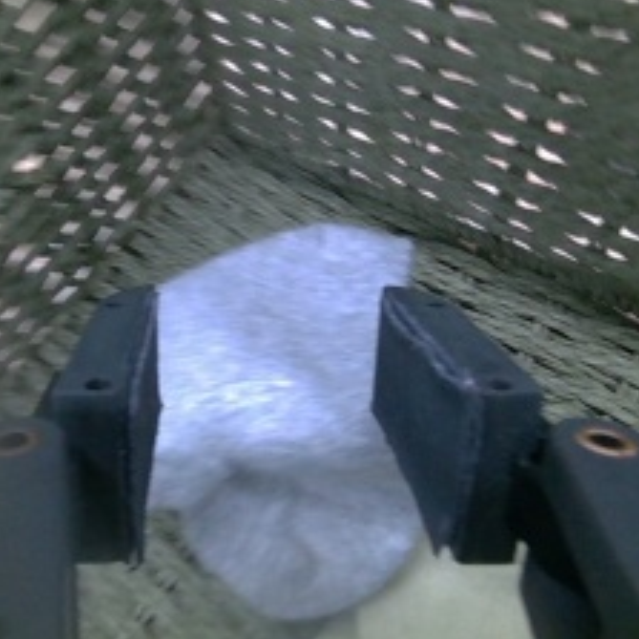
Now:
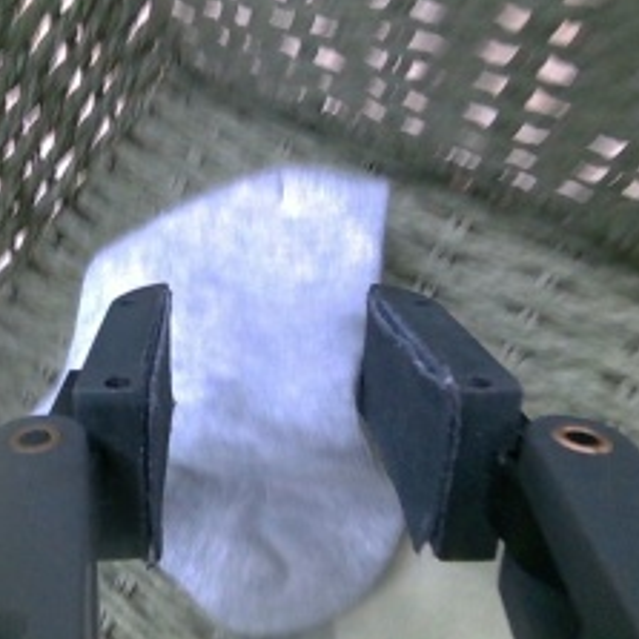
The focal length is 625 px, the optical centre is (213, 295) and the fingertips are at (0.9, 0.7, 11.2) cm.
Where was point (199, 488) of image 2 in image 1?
[240, 491]
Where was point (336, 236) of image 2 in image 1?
[370, 277]
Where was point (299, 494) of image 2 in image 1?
[330, 496]
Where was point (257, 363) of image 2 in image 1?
[308, 376]
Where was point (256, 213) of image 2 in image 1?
[300, 256]
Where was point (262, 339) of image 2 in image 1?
[310, 357]
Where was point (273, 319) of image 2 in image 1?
[318, 341]
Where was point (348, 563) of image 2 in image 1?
[373, 556]
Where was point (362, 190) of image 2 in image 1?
[389, 241]
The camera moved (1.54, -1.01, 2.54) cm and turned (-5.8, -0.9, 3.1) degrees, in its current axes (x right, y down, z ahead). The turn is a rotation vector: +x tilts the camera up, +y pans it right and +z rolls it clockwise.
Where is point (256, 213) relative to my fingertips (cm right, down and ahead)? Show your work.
In image 1: (300, 256)
Lens distortion: small
Corrected for the turn = (300, 256) rotated by (5.8, 0.9, -3.1) degrees = (307, 187)
Shift in x = 307 - 256 = 51 px
Pixels from centre = 307 - 213 = 94 px
Depth = (focal length · move right - pixels from centre · move ahead) / shift = (625 · 1.54 - 94 · 2.54) / 51 = (962.5 - 238.76) / 51 = 723.74 / 51 = 14.2 cm
Right of the camera = (x - centre x) · depth / focal length = (256 - 213) · 14.2 / 625 = 1.0 cm
Down from the camera = (y - centre y) · depth / focal length = (213 - 295) · 14.2 / 625 = -1.9 cm
Offset = (right, down, depth) - fingertips = (1.0, -1.9, 14.2) - (0.9, 0.7, 11.2) = (0.1, -2.6, 3.0) cm
Would the fingertips close on that exact spot? no
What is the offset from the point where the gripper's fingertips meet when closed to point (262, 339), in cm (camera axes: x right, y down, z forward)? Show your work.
In image 1: (310, 357)
Lens distortion: small
Corrected for the turn = (310, 357) rotated by (5.8, 0.9, -3.1) degrees = (321, 288)
Shift in x = 321 - 262 = 59 px
Pixels from centre = 321 - 213 = 108 px
Depth = (focal length · move right - pixels from centre · move ahead) / shift = (625 · 1.54 - 108 · 2.54) / 59 = (962.5 - 274.32) / 59 = 688.18 / 59 = 11.7 cm
Right of the camera = (x - centre x) · depth / focal length = (262 - 213) · 11.7 / 625 = 0.9 cm
Down from the camera = (y - centre y) · depth / focal length = (339 - 295) · 11.7 / 625 = 0.8 cm
Offset = (right, down, depth) - fingertips = (0.9, 0.8, 11.7) - (0.9, 0.7, 11.2) = (0.0, 0.1, 0.5) cm
Would the fingertips close on that exact spot? yes
